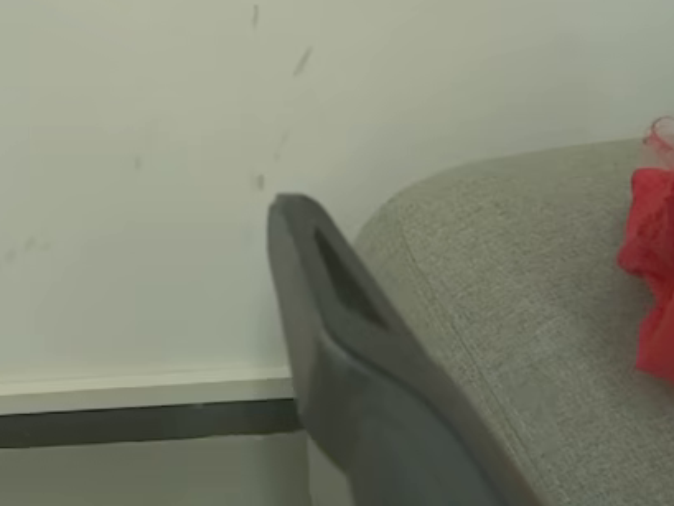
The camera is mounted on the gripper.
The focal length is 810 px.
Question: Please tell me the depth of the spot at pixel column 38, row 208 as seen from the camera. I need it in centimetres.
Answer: 57.4

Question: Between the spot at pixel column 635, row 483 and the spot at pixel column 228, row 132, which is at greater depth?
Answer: spot at pixel column 228, row 132

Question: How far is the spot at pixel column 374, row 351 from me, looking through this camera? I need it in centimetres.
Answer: 8.4

